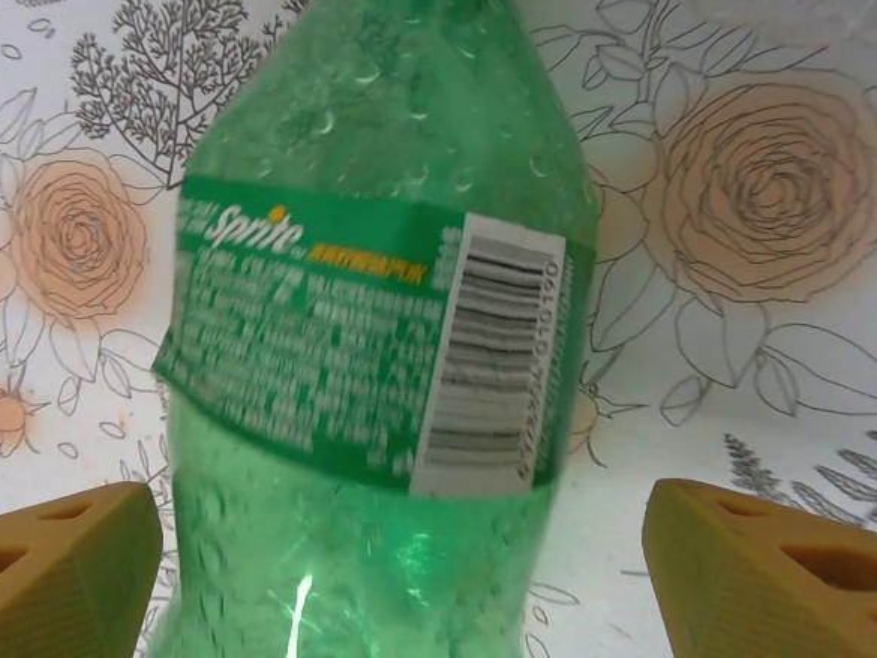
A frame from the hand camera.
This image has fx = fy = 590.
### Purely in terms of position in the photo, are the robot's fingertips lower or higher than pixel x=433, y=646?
Higher.

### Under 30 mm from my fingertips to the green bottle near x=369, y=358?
No.

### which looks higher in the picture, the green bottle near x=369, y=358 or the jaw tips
The green bottle near x=369, y=358.

